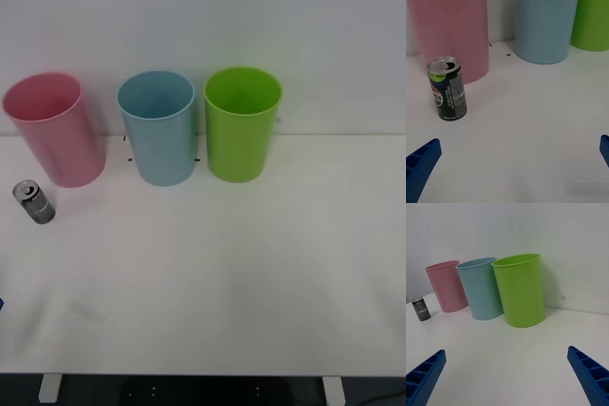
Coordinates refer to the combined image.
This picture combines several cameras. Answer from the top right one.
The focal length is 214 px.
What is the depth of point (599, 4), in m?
0.556
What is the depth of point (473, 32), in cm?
42.7
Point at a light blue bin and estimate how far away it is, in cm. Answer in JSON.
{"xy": [546, 10], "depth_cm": 48.1}
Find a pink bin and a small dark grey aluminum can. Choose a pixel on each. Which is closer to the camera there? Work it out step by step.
Pink bin: at (444, 19), depth: about 38.8 cm
Small dark grey aluminum can: at (447, 89), depth: about 34.0 cm
Compare the depths: 34.0 < 38.8
Closer to the camera: small dark grey aluminum can
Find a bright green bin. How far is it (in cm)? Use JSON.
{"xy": [603, 4], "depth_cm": 55.5}
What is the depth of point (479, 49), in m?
0.456
